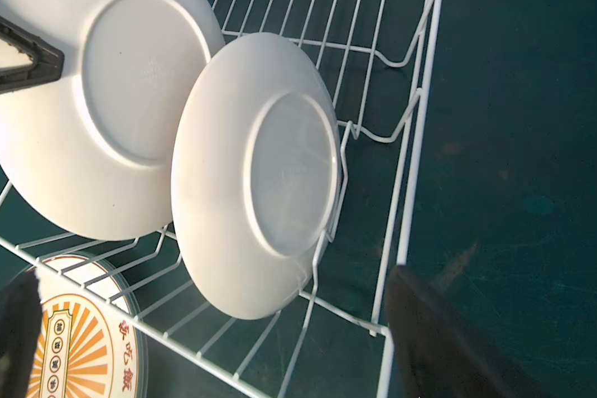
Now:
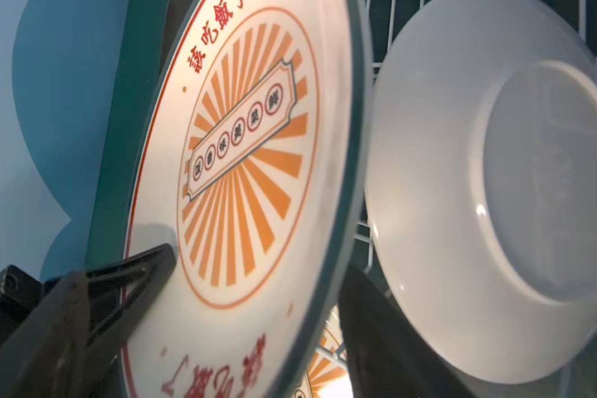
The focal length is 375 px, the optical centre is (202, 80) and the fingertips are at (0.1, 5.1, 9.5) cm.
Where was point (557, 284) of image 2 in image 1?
[278, 241]
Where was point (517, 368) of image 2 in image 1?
[240, 305]
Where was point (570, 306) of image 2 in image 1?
[282, 262]
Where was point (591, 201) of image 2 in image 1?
[310, 196]
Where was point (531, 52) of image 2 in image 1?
[299, 86]
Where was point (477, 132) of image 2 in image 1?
[257, 121]
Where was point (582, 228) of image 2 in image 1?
[302, 215]
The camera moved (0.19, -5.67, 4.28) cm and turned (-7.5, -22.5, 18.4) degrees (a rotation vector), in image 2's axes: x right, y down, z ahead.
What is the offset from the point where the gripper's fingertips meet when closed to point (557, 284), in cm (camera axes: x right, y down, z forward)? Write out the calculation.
Match in image 1: (278, 241)
Lens distortion: small
With the camera's turn undone = (278, 241) rotated by (7.5, 22.5, -18.4) degrees = (495, 150)
Disparity in y = 150 − 284 = -134 px
Pixels from centre = 150 − 80 = 70 px
Depth = (focal length × move down − pixels from centre × move ahead) ÷ disparity = (375 × (-5.67) − 70 × 4.28) ÷ (-134) = (-2126.25 − 299.6) ÷ (-134) = -2425.85 ÷ (-134) = 18.1 cm
Right of the camera ≈ 17.2 cm
Down from the camera ≈ 9.3 cm
From the fingertips = (right, down, depth) − fingertips = (17.2, 9.3, 18.1) − (0.1, 5.1, 9.5) = (17.1, 4.2, 8.6) cm
If I closed now, would that point be between the fingertips? no
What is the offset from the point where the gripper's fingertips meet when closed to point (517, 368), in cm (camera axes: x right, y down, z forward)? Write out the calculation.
Match in image 1: (240, 305)
Lens distortion: small
With the camera's turn undone = (240, 305) rotated by (7.5, 22.5, -18.4) degrees = (465, 223)
Disparity in y = 223 − 368 = -145 px
Pixels from centre = 223 − 80 = 143 px
Depth = (focal length × move down − pixels from centre × move ahead) ÷ disparity = (375 × (-5.67) − 143 × 4.28) ÷ (-145) = (-2126.25 − 612.04) ÷ (-145) = -2738.29 ÷ (-145) = 18.9 cm
Right of the camera ≈ 15.9 cm
Down from the camera ≈ 13.6 cm
From the fingertips = (right, down, depth) − fingertips = (15.9, 13.6, 18.9) − (0.1, 5.1, 9.5) = (15.8, 8.5, 9.4) cm
If I closed now, would that point be between the fingertips? no
